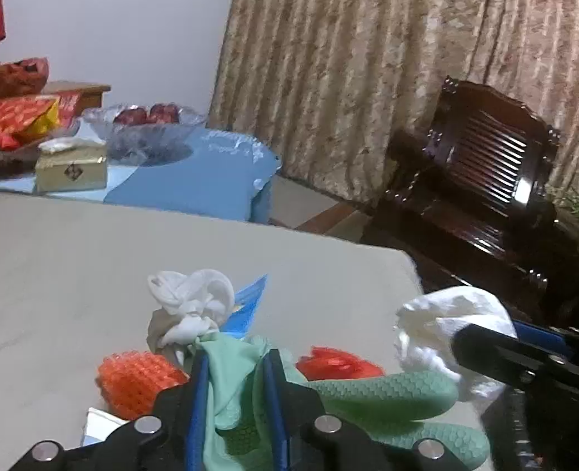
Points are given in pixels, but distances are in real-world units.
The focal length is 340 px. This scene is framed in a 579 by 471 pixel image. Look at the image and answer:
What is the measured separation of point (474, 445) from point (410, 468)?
4.8 centimetres

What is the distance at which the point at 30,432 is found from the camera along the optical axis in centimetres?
15.0

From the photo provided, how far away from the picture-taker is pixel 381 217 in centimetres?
129.7

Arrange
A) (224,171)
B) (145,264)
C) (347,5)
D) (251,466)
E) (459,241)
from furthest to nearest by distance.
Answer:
(347,5), (459,241), (224,171), (145,264), (251,466)

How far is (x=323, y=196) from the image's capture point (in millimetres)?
2139

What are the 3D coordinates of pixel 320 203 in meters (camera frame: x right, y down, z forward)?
(0.185, -0.192, 2.024)

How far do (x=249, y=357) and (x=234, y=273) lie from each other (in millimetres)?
249

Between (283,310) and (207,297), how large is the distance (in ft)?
0.682

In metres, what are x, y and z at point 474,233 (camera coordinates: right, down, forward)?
(0.765, -0.027, 1.253)

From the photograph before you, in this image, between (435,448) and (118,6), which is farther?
(118,6)

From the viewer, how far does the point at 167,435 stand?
0.227ft

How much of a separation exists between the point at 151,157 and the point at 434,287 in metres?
1.094

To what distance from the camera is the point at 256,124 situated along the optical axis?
2321mm

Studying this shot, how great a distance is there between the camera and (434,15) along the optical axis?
1.546m

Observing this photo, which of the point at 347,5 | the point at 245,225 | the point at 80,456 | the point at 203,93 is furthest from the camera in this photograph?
the point at 203,93

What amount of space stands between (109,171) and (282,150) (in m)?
1.836

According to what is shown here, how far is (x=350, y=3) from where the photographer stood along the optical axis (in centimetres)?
177.0

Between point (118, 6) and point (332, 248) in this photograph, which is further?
point (118, 6)

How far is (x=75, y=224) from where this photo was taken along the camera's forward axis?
0.380 m

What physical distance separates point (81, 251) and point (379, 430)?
0.364 m

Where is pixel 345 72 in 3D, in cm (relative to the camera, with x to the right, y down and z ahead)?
(38.3, -102.5, 196.0)

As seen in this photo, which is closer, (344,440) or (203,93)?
(344,440)

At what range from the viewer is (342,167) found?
217.9cm
